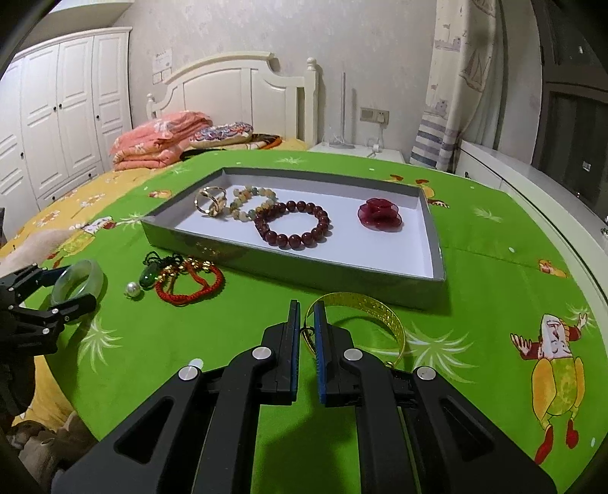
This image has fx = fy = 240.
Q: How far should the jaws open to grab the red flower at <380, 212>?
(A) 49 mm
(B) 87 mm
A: A
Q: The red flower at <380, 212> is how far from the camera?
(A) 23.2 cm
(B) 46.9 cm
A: A
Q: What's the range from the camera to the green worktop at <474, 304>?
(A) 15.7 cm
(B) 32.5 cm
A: A
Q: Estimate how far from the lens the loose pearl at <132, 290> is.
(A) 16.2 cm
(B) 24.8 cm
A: A
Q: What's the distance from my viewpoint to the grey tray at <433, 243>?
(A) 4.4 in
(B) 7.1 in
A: B
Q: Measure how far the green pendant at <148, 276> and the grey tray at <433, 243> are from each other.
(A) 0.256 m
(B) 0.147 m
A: A
